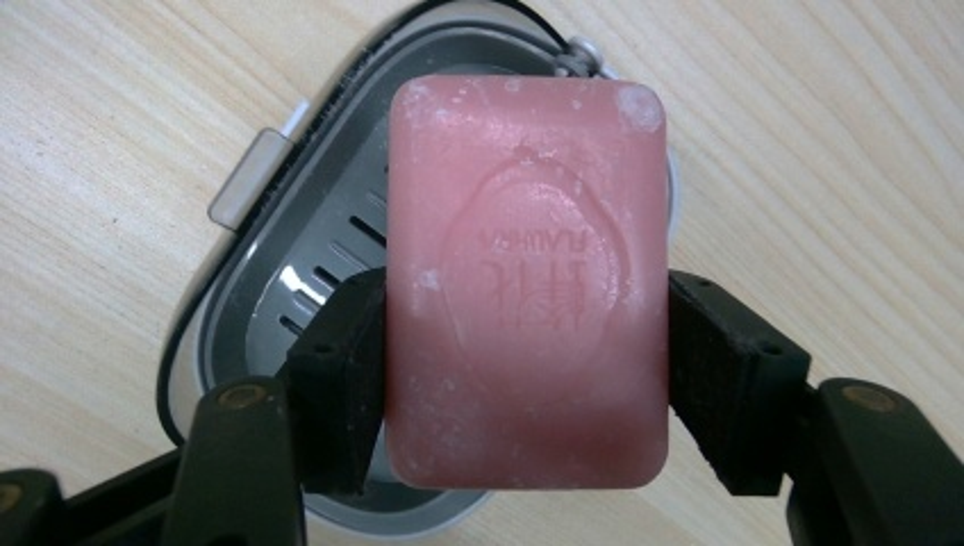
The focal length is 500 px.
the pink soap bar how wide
Roughly 48 mm.
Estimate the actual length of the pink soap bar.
I'd put the pink soap bar at 70 mm.
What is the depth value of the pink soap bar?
Close to 83 mm.
